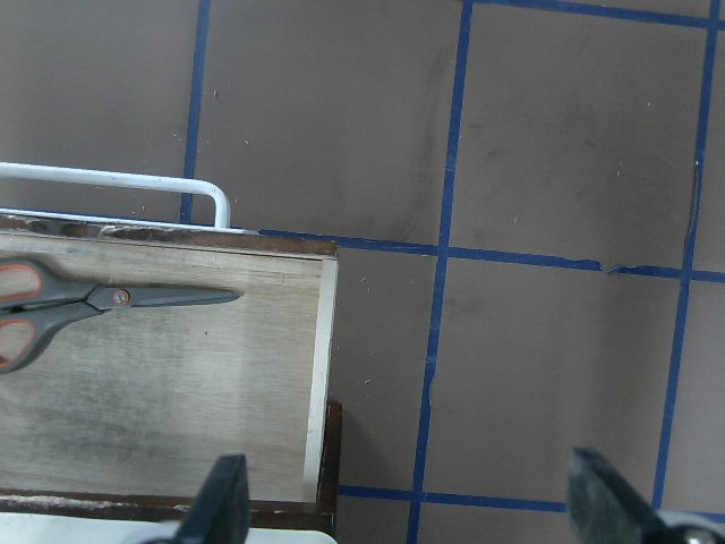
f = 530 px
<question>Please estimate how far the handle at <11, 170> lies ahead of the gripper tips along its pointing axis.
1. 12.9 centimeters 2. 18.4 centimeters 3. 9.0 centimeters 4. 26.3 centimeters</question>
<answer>2.</answer>
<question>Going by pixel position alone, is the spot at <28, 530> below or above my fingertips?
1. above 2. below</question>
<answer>2.</answer>
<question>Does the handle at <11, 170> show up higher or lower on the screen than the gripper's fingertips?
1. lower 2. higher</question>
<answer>2.</answer>
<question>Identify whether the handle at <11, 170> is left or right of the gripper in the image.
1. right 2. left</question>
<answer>2.</answer>
